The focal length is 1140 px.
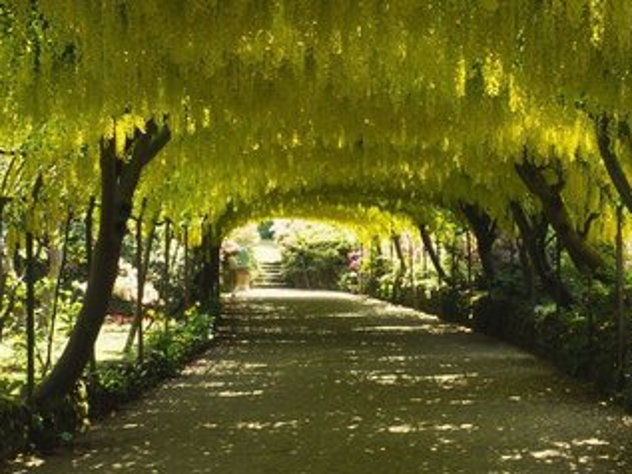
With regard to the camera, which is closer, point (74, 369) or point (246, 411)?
point (74, 369)

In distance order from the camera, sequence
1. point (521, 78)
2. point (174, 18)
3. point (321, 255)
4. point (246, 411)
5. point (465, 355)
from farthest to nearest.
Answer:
point (321, 255) → point (465, 355) → point (246, 411) → point (521, 78) → point (174, 18)

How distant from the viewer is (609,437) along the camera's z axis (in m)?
8.05

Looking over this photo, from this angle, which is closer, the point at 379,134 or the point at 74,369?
the point at 74,369

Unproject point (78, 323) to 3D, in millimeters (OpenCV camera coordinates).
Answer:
(-1718, 626, 8421)

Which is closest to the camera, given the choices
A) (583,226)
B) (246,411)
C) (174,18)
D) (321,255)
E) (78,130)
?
(174,18)

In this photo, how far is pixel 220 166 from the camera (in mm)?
12389

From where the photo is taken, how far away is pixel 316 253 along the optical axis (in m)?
50.4

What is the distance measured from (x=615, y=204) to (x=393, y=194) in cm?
1057

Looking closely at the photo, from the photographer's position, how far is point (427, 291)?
2797cm

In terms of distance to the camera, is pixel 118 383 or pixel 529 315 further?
pixel 529 315

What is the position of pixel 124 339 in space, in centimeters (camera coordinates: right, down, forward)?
(-266, 143, 1617)

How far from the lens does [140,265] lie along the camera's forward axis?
11.4m

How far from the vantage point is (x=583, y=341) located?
39.0 feet

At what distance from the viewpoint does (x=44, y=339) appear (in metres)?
12.4

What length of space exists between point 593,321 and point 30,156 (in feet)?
19.4

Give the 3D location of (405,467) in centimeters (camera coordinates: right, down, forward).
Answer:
(55, 139, 697)

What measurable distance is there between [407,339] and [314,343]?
163 cm

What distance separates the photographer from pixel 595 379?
10924 mm

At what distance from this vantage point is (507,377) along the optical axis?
12.3 m

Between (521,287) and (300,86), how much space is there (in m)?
12.1

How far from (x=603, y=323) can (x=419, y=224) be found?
14.3 metres

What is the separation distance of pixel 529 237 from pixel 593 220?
8.90 ft
